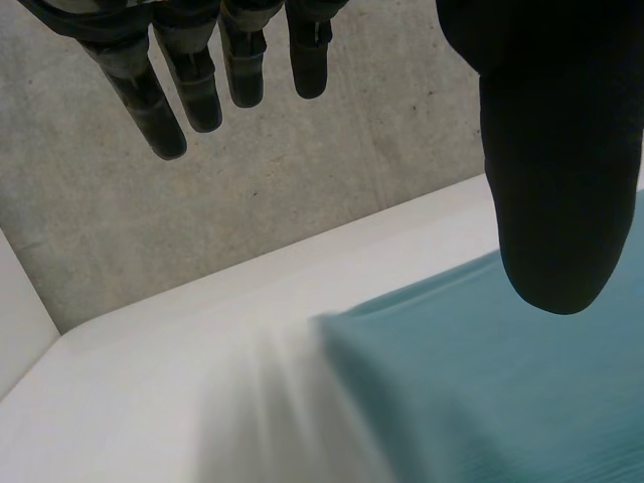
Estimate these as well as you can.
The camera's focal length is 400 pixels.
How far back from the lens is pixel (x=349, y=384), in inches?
11.0 inches
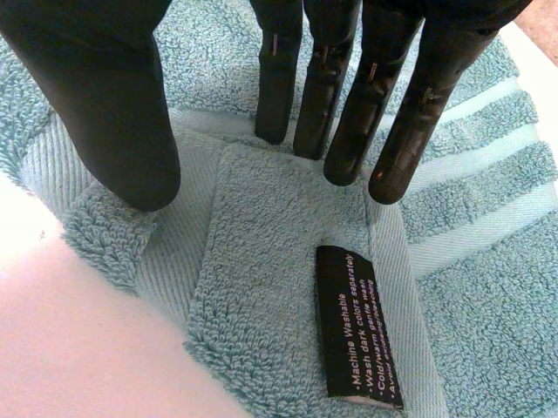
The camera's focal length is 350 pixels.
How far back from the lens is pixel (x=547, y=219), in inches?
7.8 inches
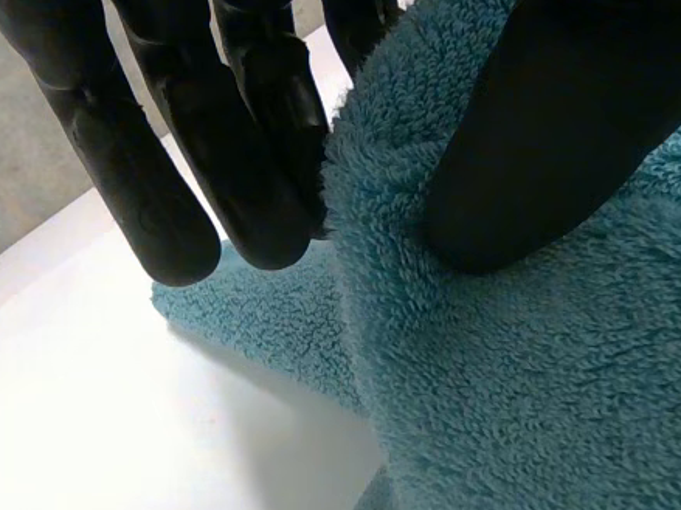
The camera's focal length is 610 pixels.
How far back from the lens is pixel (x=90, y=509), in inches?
9.3 inches
